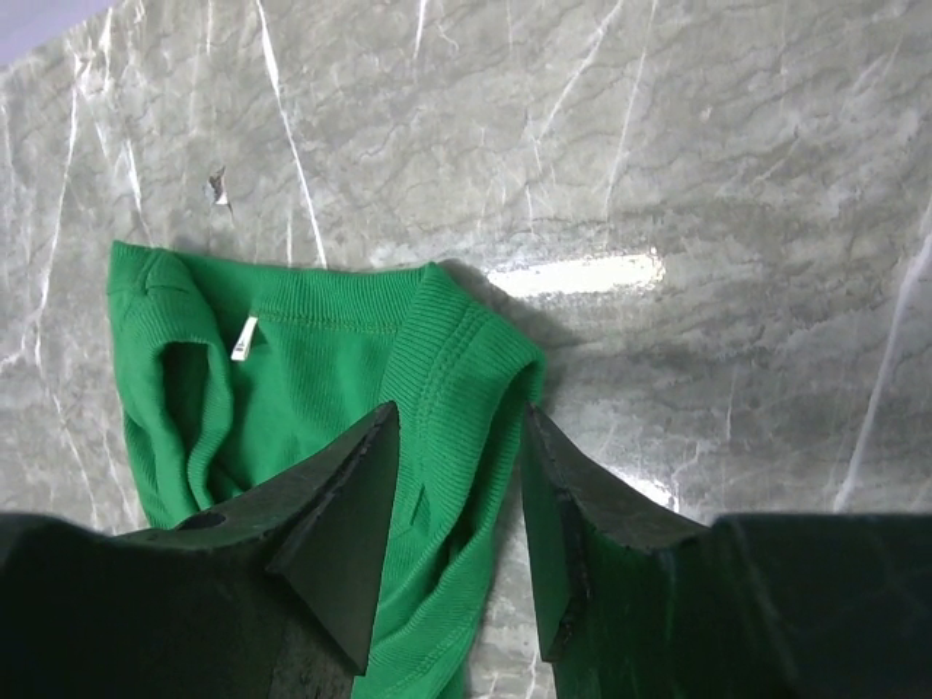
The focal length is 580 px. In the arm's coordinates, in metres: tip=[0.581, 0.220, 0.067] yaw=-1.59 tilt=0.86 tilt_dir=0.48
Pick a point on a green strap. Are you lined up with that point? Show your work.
Green strap: pixel (466, 364)
Spot straight below the gripper: (499, 398)
Offset right in the picture ≈ -0.010 m
Offset up in the picture ≈ 0.010 m
Picture right, in the arm's axes = (cos(yaw), sin(yaw)) = (cos(-1.59), sin(-1.59)) = (-0.019, -1.000)
Picture up, in the arm's axes = (-sin(yaw), cos(yaw)) = (1.000, -0.019)
Move = offset right × picture right + offset up × picture up = -0.010 × (-0.019, -1.000) + 0.010 × (1.000, -0.019) = (0.010, 0.010) m
New position = tip + move = (0.581, 0.220) + (0.010, 0.010) = (0.591, 0.230) m
Length of the move = √(0.010² + 0.010²) = 0.014 m
Lined up (within 0.02 m)? 0.014 < 0.02, so yes
